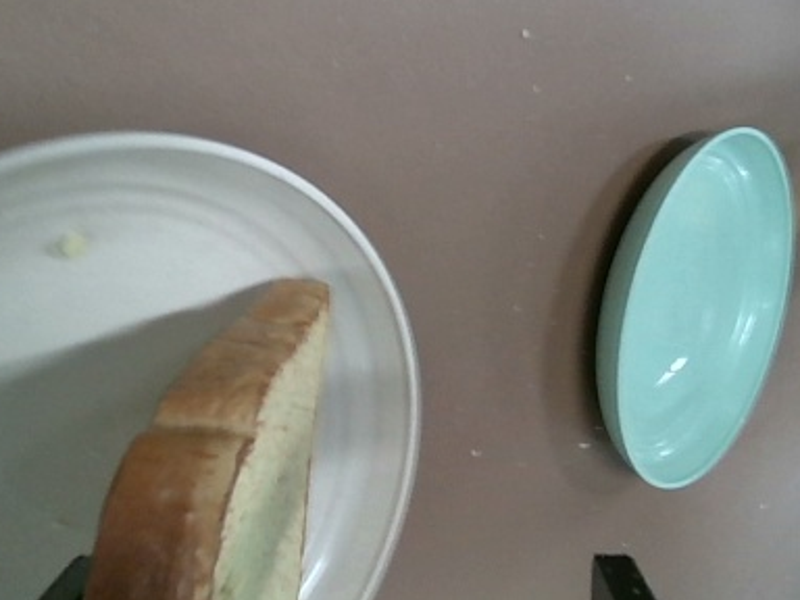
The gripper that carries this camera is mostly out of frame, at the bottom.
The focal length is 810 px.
The bread slice lies to the gripper's left.
The approach-axis offset between the TCP and the blue plate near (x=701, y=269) is 30.7cm.
The horizontal offset in the image from the tool tip to the blue plate is 17.9cm to the right.
For the jaws to point directly at the blue plate, the camera frame direction is up.
